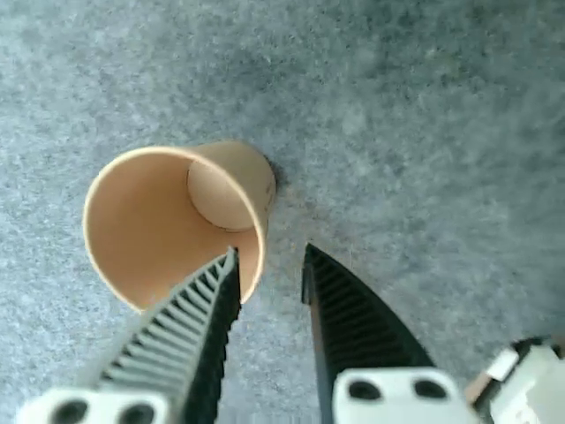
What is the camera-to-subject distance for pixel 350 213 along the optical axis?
23.1cm

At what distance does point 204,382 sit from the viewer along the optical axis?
8.8 cm

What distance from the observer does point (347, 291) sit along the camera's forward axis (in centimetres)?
11.2

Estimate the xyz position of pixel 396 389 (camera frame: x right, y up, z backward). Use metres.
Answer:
(0.022, -0.033, -0.074)

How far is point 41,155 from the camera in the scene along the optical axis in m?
0.251

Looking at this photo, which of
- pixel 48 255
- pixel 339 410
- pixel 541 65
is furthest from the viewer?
pixel 48 255

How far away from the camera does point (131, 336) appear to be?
94 mm

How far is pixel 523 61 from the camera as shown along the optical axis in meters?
0.199

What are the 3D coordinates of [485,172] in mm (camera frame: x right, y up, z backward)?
(111, 20, -213)

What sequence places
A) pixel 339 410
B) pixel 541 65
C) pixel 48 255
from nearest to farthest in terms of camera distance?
pixel 339 410 < pixel 541 65 < pixel 48 255

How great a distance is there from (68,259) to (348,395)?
251 millimetres

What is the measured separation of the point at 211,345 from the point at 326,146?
0.150 m

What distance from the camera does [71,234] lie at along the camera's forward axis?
26.6 centimetres

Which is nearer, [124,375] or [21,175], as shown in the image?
[124,375]

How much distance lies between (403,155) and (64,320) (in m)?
0.255

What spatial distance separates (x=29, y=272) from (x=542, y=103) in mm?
329

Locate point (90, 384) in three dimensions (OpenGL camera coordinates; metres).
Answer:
(-0.037, -0.035, -0.081)

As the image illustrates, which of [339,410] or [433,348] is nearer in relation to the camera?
[339,410]

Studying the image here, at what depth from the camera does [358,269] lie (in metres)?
0.240

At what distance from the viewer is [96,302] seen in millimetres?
280

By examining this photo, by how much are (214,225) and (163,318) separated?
0.148 m

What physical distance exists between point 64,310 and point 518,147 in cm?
30.4
